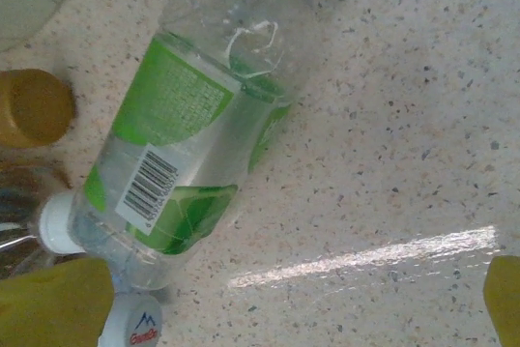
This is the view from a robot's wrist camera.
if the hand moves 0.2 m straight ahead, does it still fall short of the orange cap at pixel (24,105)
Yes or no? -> No.
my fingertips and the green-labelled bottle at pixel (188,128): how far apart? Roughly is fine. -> 7 cm.
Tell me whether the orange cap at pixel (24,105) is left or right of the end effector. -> Left.
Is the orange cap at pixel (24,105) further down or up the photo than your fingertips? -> Up.
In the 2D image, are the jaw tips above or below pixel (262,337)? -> Above.
